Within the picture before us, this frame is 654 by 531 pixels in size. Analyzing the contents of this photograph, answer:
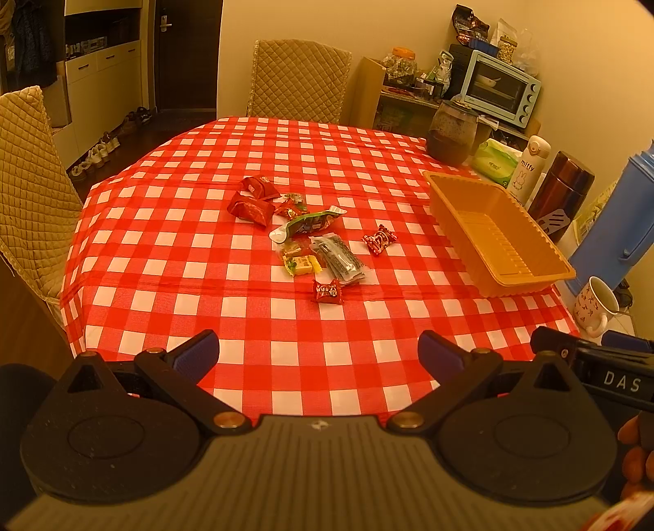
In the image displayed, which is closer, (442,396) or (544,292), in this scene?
(442,396)

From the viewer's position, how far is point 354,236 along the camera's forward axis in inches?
17.76

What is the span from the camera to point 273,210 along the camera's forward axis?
45.6cm

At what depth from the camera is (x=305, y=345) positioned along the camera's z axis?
308mm

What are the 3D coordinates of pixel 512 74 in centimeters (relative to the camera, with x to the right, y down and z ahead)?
(93.2, -88.6, 104.5)

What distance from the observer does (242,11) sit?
1.093 m

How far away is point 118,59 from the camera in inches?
71.75

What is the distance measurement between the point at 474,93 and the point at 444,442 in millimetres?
1552

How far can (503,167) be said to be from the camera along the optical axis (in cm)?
70.9

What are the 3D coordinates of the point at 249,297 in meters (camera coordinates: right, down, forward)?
(-0.079, 0.045, 0.340)

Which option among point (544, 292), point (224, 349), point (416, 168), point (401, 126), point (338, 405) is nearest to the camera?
point (338, 405)

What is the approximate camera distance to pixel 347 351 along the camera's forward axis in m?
0.310

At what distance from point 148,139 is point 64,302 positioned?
2487 millimetres

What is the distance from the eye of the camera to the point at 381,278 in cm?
39.7

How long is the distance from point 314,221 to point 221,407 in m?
0.371

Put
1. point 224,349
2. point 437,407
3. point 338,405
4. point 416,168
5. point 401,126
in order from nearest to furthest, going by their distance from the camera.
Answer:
point 437,407
point 338,405
point 224,349
point 416,168
point 401,126

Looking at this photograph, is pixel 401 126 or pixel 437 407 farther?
pixel 401 126

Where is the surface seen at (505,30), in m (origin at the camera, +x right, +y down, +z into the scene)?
(0.989, -1.207, 1.042)

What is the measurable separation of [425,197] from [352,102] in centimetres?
112.5

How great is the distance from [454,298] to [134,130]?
3002 mm

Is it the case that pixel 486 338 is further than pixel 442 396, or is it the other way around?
pixel 486 338

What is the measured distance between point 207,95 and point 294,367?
3.232m

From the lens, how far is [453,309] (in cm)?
37.3
